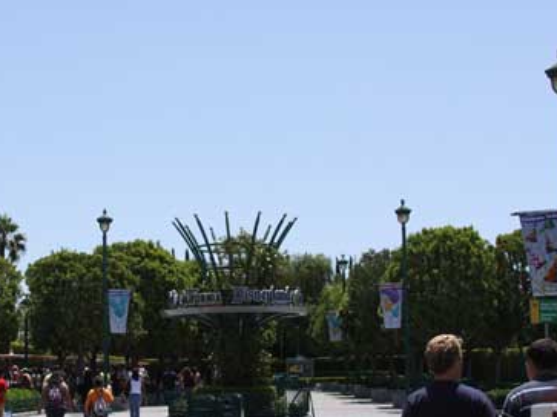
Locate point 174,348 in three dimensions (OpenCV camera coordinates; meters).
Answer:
(-5.88, 7.92, 64.70)

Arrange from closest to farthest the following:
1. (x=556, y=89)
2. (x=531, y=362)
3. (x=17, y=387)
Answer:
(x=531, y=362)
(x=556, y=89)
(x=17, y=387)

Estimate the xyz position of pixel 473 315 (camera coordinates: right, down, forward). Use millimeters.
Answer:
(8590, 4713, 51566)

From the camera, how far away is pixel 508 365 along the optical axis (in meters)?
63.1

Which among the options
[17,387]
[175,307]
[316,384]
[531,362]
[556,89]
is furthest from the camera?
[316,384]

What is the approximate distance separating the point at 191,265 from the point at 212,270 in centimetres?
3294

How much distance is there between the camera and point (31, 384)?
4424 centimetres

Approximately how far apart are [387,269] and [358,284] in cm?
587

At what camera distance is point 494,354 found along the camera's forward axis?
6104cm

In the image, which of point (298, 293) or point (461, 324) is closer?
point (298, 293)

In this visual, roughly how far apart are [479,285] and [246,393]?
21.2 metres

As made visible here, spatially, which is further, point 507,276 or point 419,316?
point 507,276

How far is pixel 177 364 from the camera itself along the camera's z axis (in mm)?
70578

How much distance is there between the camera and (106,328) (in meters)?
36.8

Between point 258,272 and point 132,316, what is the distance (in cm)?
2445

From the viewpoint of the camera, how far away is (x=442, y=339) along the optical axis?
7.24m

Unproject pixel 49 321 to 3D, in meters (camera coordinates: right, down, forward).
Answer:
(-12.65, 6.26, 63.11)

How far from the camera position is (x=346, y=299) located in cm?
6428

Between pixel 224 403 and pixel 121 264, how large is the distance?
40.3 metres

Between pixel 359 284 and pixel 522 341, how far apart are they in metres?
9.51

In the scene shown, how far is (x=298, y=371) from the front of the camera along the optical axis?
7691cm

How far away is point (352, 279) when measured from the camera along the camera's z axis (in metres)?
63.3
